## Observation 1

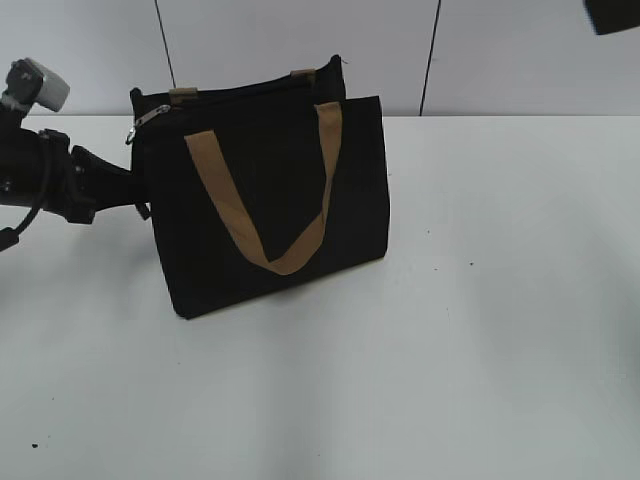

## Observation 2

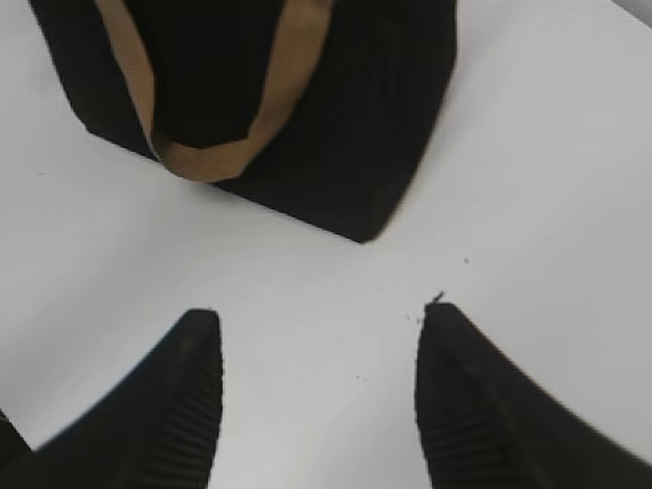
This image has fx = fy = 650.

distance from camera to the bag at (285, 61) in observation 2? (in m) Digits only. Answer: 0.369
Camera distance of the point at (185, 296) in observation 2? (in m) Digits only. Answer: 0.471
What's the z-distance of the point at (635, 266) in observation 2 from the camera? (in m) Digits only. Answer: 0.458
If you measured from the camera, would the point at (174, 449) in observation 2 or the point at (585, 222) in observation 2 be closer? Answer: point at (174, 449) in observation 2
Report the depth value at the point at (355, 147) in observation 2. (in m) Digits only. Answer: 0.416
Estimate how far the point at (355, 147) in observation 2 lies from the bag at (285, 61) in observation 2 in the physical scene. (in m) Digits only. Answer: 0.075
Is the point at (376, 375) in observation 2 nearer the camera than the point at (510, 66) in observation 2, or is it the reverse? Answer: point at (376, 375) in observation 2
